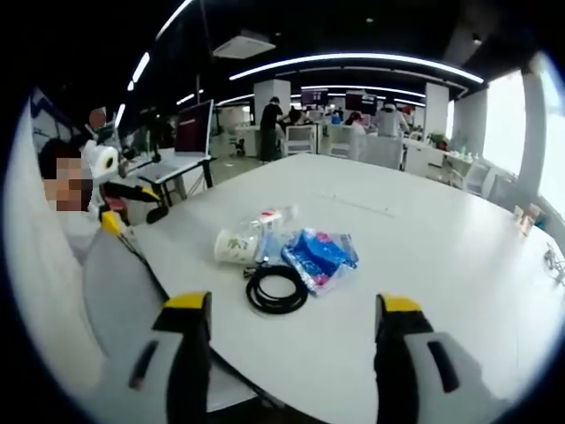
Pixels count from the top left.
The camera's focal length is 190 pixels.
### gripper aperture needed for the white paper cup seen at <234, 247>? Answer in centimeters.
5.7 cm

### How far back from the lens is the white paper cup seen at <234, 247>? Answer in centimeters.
35.8 cm

